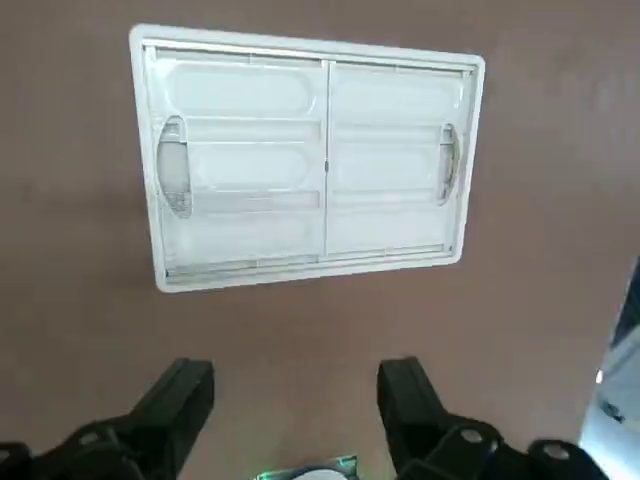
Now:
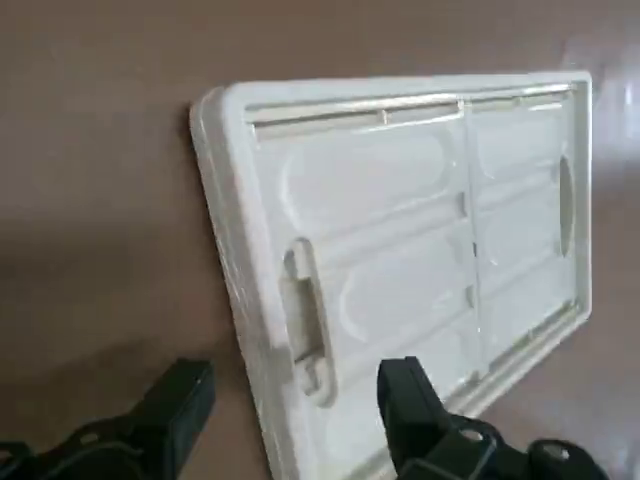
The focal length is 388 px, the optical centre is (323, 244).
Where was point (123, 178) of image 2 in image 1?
[92, 65]
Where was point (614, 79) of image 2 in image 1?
[575, 74]
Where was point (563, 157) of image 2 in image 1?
[451, 124]
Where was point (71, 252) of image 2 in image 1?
[62, 94]
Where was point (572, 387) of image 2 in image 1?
[461, 333]
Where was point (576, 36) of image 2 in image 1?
[516, 27]
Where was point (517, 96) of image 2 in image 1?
[393, 65]
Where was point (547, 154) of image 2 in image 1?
[428, 117]
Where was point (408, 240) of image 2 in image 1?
[262, 142]
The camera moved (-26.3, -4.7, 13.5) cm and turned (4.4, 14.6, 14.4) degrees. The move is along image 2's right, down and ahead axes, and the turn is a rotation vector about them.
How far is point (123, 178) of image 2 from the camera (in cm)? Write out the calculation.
Match in image 1: (92, 65)
Lens distortion: small
Corrected for the turn = (92, 65) rotated by (-4.4, -14.6, -14.4) degrees = (-104, 151)
Shift in x = -104 - 123 = -227 px
Pixels from centre = -104 - 323 = -427 px
Depth = (focal length * move right - pixels from centre * move ahead) / shift = (388 * (-26.3) - (-427) * 13.5) / (-227) = (-10204.4 - (-5764.5)) / (-227) = -4439.9 / (-227) = 19.6 cm
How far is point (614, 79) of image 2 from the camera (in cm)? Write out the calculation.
Match in image 1: (575, 74)
Lens distortion: small
Corrected for the turn = (575, 74) rotated by (-4.4, -14.6, -14.4) degrees = (409, 86)
Shift in x = 409 - 614 = -205 px
Pixels from centre = 409 - 323 = 86 px
Depth = (focal length * move right - pixels from centre * move ahead) / shift = (388 * (-26.3) - 86 * 13.5) / (-205) = (-10204.4 - 1161) / (-205) = -11365.4 / (-205) = 55.4 cm
